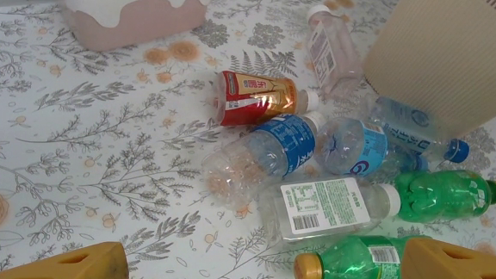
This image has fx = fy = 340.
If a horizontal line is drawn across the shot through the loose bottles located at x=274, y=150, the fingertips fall below it.
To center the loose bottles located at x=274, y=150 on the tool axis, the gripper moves 13 millimeters right and 100 millimeters down.
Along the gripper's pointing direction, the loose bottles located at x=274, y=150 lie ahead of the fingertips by 246 millimeters.
